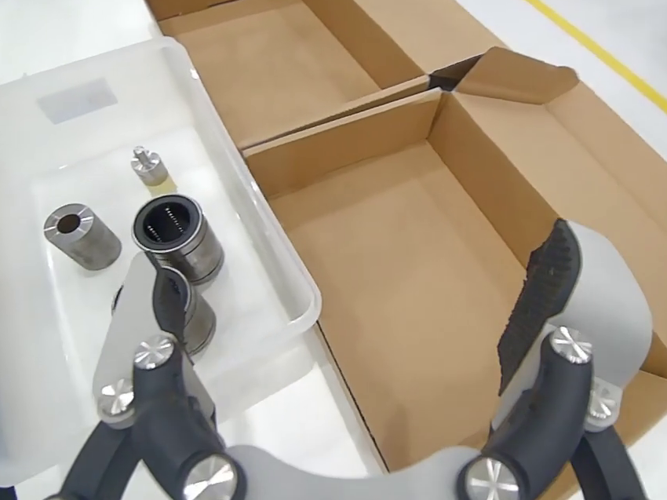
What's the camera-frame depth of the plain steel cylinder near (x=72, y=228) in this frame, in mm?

304 mm

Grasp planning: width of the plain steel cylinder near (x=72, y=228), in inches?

1.5 in

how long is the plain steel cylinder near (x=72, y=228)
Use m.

0.061 m

